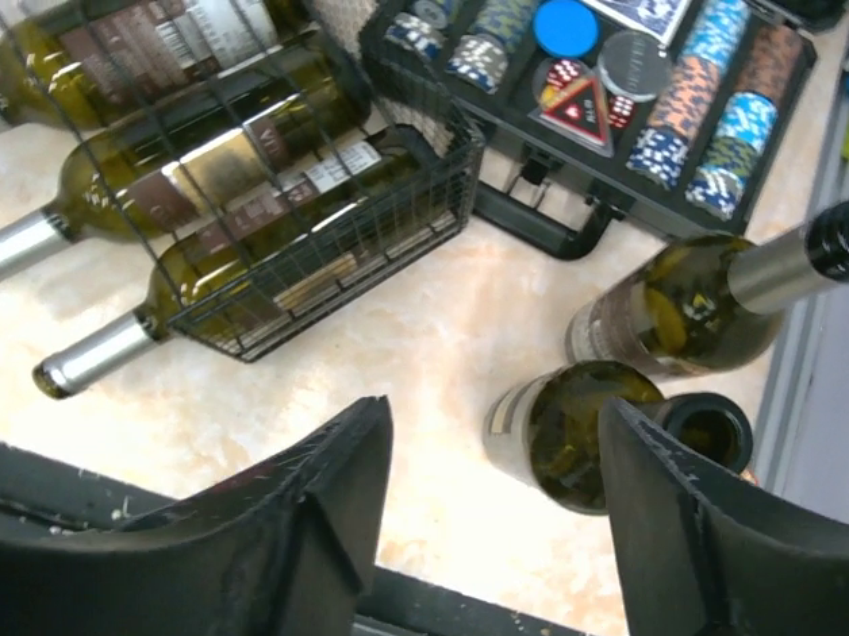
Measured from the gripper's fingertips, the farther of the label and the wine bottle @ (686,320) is the label.
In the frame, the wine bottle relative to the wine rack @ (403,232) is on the right.
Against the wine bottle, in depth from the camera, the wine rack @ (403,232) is farther.
